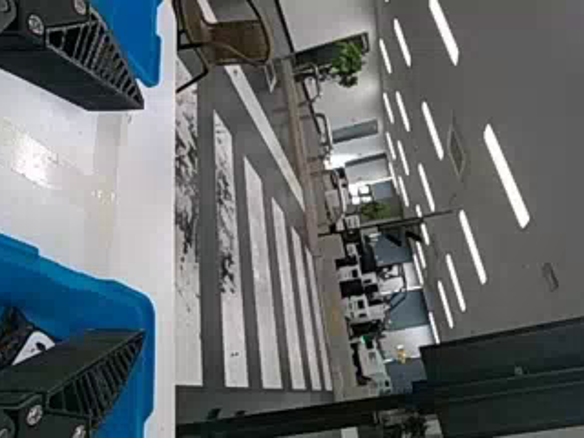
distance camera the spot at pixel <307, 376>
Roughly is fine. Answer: 4.7 m
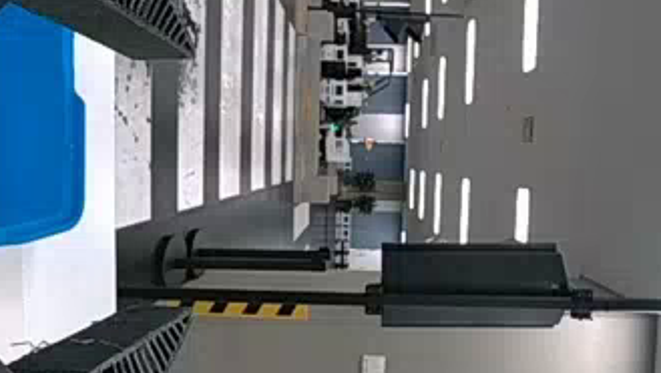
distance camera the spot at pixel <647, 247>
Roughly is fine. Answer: 2.4 m
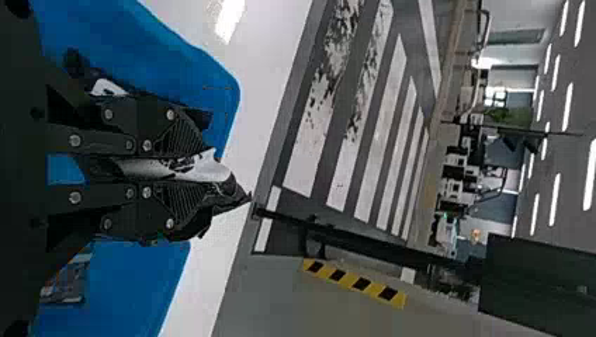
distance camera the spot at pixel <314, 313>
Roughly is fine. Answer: 2.2 m
